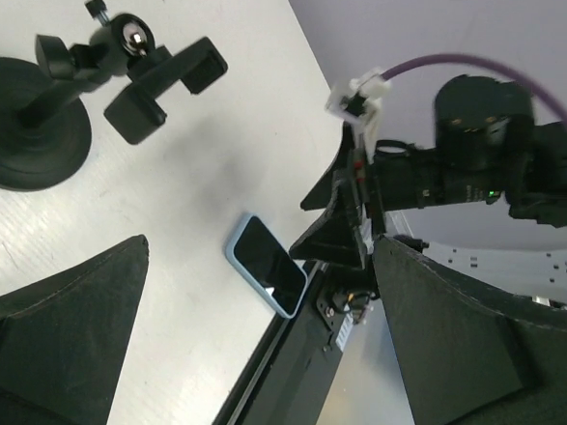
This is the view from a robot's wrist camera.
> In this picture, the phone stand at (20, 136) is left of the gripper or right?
Left.
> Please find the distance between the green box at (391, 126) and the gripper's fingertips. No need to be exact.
Green box not visible.
